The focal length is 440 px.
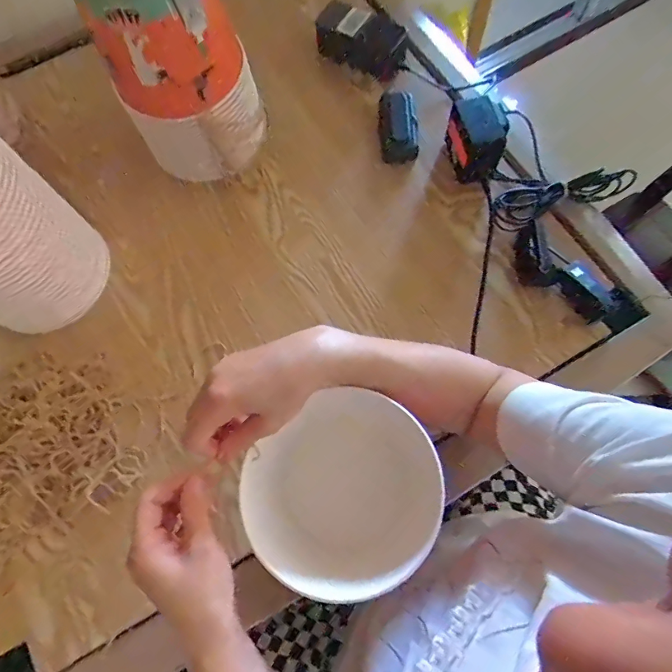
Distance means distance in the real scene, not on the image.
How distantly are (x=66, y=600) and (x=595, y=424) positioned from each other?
1.753ft

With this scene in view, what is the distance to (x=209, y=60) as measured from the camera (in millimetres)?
476

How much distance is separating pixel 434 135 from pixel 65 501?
646mm

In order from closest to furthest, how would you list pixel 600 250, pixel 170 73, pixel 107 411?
pixel 170 73 < pixel 107 411 < pixel 600 250

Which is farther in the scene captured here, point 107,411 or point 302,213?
point 302,213

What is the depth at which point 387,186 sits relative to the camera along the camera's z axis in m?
0.604

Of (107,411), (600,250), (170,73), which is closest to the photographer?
(170,73)

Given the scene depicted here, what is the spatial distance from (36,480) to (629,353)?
0.707 meters

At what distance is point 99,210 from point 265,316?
0.285 meters

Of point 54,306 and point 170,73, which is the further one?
point 54,306

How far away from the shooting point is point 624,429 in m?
0.299

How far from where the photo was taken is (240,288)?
0.570 metres

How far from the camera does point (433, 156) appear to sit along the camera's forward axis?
60.5 centimetres

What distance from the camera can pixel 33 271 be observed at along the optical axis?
0.519m

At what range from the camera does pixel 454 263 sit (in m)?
0.570

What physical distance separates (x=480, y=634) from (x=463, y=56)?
736 mm

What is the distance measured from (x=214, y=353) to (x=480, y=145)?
42.6cm

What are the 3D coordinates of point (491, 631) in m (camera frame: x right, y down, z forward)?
(0.109, 0.206, 0.309)

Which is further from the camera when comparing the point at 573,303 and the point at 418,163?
the point at 418,163

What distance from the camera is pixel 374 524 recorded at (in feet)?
1.555

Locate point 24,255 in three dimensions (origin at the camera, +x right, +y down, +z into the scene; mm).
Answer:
(-358, -93, 508)

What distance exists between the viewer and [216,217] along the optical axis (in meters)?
0.598

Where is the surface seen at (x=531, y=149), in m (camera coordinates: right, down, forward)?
(0.260, -0.249, 0.590)
